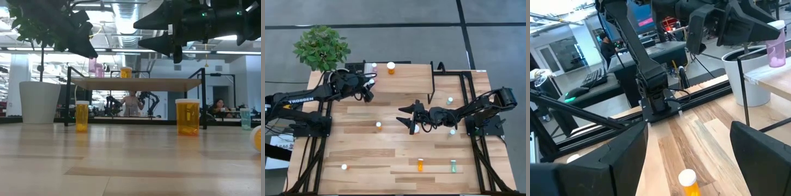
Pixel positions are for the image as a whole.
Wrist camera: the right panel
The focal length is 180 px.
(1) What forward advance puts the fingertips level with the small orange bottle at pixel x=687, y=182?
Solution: 10.2 cm
